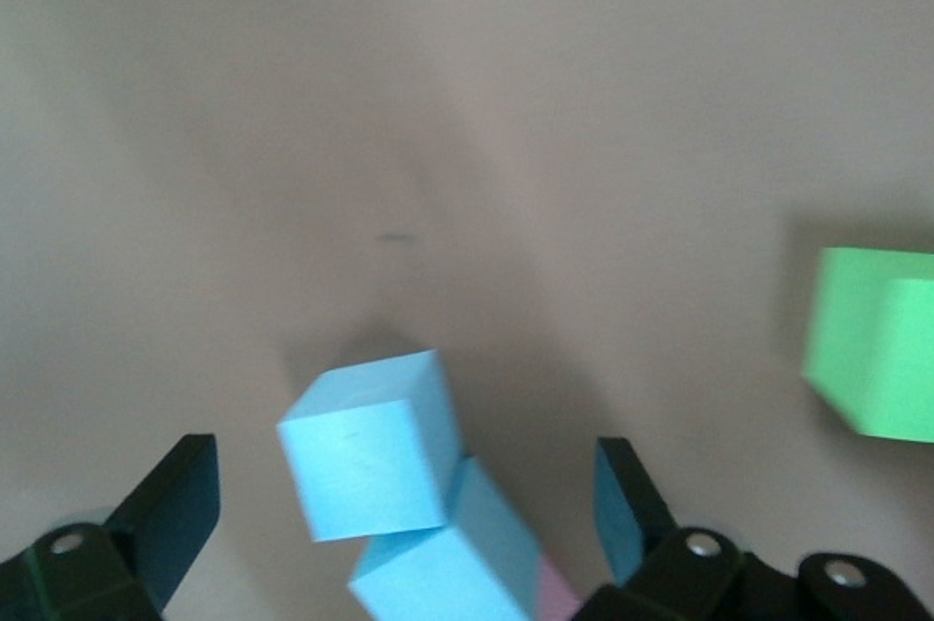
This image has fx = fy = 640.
(1) From which side of the photo should a sideways-moving cover start so that the pale pink block at (561,595) stays visible longer than the green block at (888,364), right or left?
A: left B: right
Solution: B
(2) If the robot finishes with the pale pink block at (561,595) and moves on to the green block at (888,364), is its sideways motion in the image to the left or right?
A: left B: right
Solution: B
(3) Suppose you list the objects from nearest to farthest relative to the camera. Is the pale pink block at (561,595) listed earlier than the green block at (888,364)?
A: yes B: no
Solution: B
